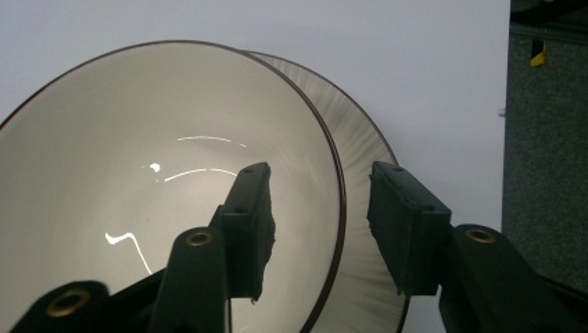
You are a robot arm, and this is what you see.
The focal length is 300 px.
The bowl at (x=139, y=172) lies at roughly 168 millimetres from the camera.
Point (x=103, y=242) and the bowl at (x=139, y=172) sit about 42 millimetres from each other.
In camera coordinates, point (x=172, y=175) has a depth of 171 millimetres.
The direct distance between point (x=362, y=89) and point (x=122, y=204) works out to 153 millimetres.
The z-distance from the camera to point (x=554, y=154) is 813 millimetres.
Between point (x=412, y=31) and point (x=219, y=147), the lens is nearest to point (x=219, y=147).
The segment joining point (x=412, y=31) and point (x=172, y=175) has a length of 174 millimetres.
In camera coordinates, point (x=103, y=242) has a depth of 164 millimetres.
